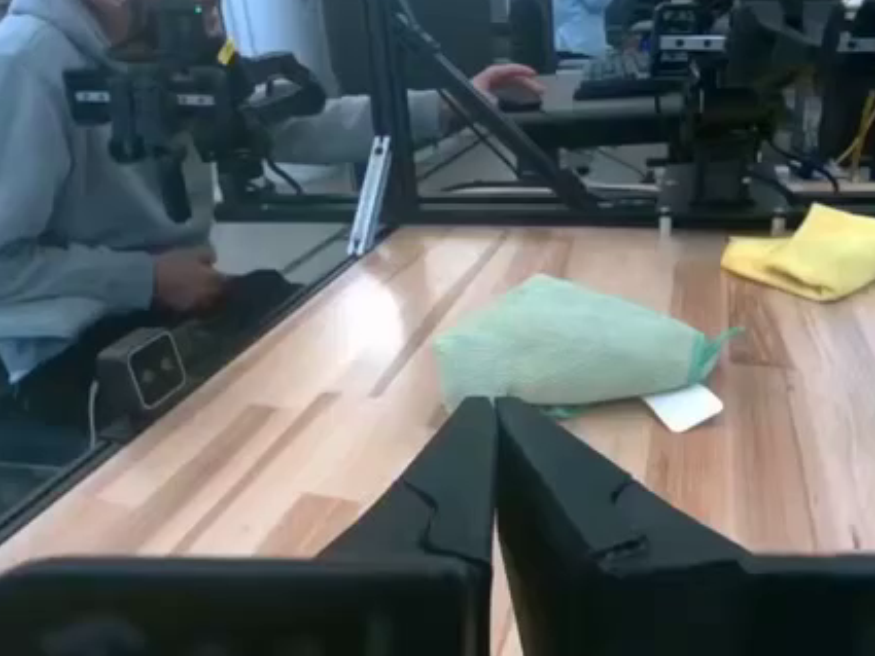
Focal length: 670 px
(1) Is your hand currently to the left of the lime green towel @ (569, 346)?
Solution: yes
(2) hand right of the white tag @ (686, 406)?
Solution: no
